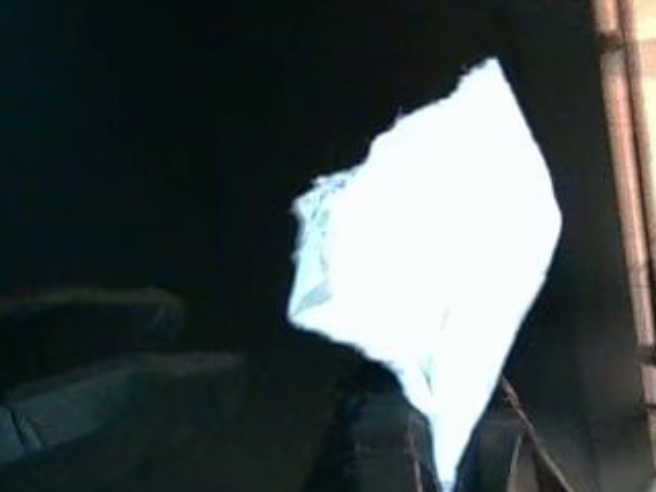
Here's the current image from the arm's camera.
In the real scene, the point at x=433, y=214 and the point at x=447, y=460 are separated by 0.031 m, point to point.
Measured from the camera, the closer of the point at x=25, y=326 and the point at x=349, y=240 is the point at x=349, y=240.
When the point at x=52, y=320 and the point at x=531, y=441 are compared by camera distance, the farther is the point at x=52, y=320.
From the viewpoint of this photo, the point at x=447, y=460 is 0.078 m away.
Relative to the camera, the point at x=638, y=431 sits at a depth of 0.866 m.
